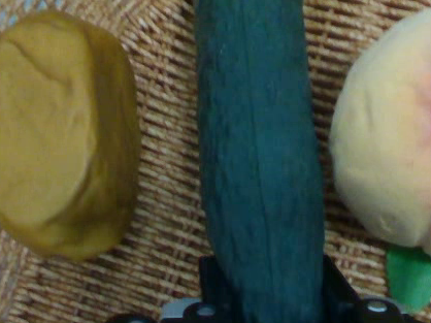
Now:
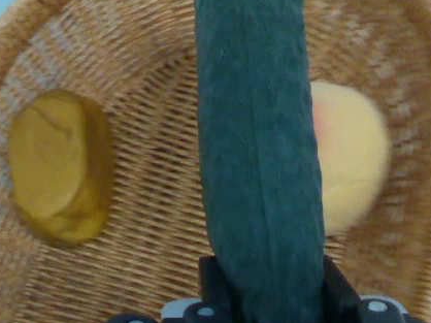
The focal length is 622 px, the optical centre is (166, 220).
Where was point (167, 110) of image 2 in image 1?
hidden
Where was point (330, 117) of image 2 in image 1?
out of view
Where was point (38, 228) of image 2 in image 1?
[22, 236]
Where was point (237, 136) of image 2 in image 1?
moved
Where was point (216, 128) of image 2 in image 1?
moved
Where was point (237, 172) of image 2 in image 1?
moved
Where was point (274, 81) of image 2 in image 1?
moved
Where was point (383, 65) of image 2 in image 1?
out of view
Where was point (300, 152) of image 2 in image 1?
moved
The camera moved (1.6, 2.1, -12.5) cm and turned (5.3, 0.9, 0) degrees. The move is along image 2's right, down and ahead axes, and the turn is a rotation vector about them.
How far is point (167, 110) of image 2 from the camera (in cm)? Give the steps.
Same point in image 1: hidden, so can't triangulate
Estimated depth ≈ 38.5 cm
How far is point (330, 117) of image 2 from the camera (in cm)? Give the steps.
Same point in image 1: out of view, so can't triangulate
Estimated depth ≈ 28.6 cm
